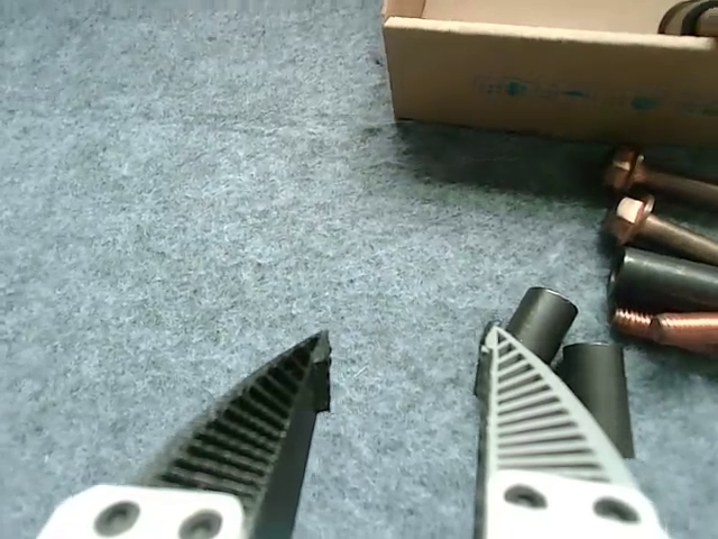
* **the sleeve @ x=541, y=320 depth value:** 16 centimeters
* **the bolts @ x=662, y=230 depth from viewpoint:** 17 centimeters
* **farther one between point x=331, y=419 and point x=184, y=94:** point x=184, y=94
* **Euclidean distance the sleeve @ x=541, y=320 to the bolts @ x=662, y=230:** 5 centimeters
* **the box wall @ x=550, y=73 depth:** 17 centimeters
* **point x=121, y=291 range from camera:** 21 centimeters
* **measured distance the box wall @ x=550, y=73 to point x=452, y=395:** 11 centimeters
